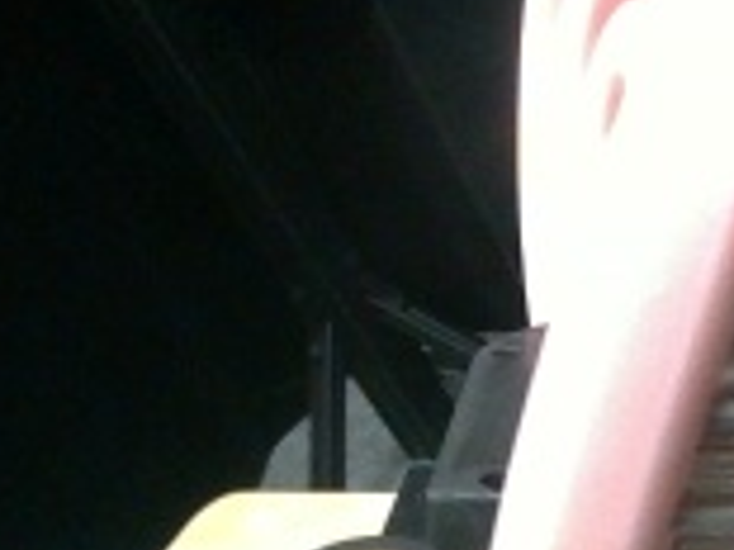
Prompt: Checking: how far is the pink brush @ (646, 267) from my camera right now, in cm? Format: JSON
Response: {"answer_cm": 5.4}

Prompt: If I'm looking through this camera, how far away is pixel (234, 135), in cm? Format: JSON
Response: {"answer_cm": 138.9}

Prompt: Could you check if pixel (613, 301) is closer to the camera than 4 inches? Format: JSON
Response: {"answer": true}

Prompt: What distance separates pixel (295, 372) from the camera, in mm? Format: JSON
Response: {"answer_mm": 1597}

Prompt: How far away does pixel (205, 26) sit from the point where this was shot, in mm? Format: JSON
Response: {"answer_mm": 1372}

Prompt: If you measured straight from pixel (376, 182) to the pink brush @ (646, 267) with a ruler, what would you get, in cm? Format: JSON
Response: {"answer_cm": 138.5}

